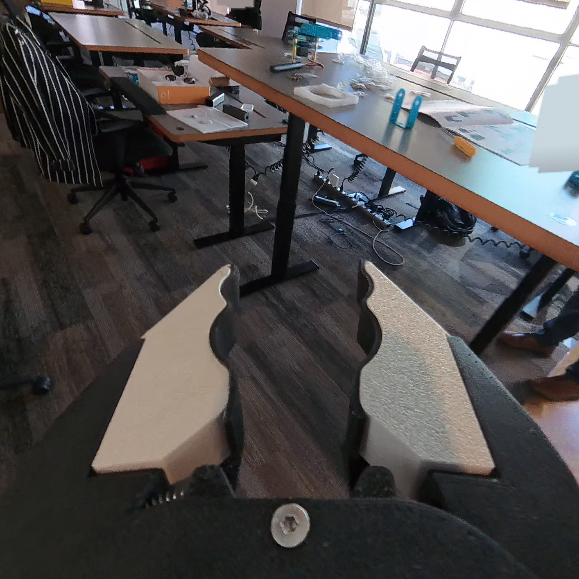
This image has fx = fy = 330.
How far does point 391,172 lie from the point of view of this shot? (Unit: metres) approx. 2.75 meters
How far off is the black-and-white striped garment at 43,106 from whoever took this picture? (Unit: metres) approx. 1.51 meters
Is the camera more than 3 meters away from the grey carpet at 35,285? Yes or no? no
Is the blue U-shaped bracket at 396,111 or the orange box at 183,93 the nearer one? the blue U-shaped bracket
